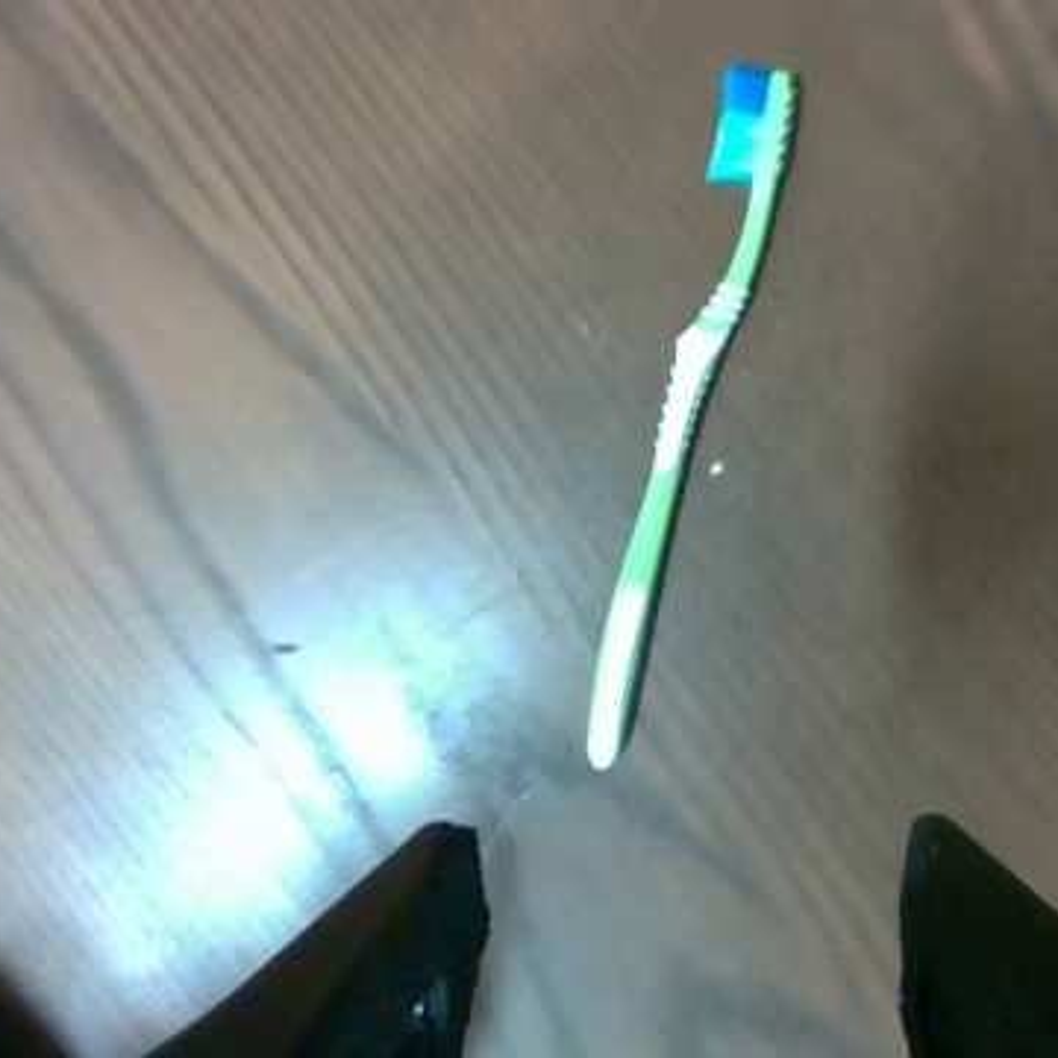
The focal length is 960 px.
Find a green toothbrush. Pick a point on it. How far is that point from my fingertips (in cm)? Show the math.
Where the fingertips would meet: pixel (654, 869), depth ~ 9.5 cm
Green toothbrush: pixel (759, 89), depth ~ 24.8 cm
Ahead = object depth - fingertip depth = 24.8 - 9.5 = 15.3 cm
Right of the fingertips ~ 2.6 cm
Down from the fingertips ~ -14.9 cm
Distance = sqrt(ahead**2 + right**2 + down**2) = sqrt(15.3**2 + 2.6**2 + (-14.9)**2) = 21.5 cm
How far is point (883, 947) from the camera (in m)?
0.262
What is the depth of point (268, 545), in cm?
26.6
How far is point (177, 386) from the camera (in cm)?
26.6
